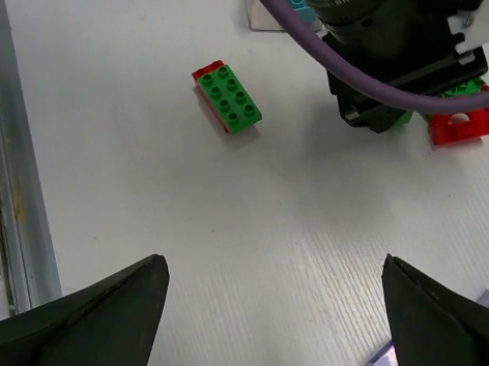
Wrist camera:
<question>A tray lid slides in from the camera's right side. Which is hidden first: the green brick at column 234, row 107 or the red lego at column 447, row 132?</question>
<answer>the red lego</answer>
<question>After a 90-degree clockwise rotation of the image, is the red lego at column 447, row 132 positioned below or above the green brick at column 234, row 107?</question>
<answer>below</answer>
